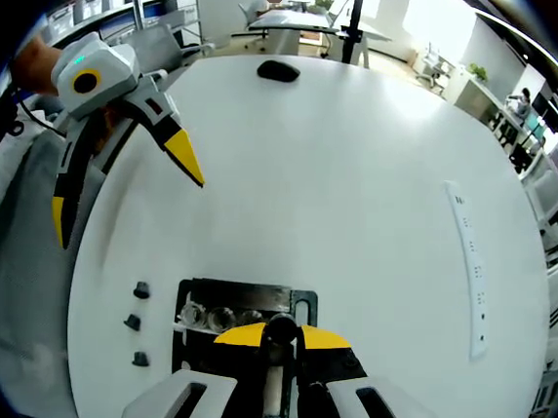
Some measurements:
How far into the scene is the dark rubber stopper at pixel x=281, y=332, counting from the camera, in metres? 0.110 m
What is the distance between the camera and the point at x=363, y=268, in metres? 0.204 m
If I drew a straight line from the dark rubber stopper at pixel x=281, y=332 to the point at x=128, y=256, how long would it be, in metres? 0.203 m
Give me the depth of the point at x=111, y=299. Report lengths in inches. 6.6 in
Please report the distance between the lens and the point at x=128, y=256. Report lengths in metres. 0.196 m
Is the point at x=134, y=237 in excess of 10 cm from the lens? yep
